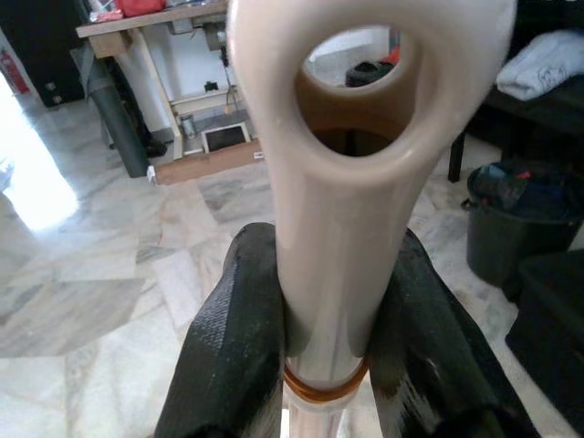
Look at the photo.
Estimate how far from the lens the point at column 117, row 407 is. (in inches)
Somewhere near 35.0 in.
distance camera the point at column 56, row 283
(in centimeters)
128.9 cm.
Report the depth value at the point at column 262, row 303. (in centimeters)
6.6 cm from the camera.
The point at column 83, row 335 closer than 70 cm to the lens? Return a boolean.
False
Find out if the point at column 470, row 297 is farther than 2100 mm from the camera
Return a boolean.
False
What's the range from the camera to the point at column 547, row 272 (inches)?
The camera is 30.1 in from the point at column 547, row 272.
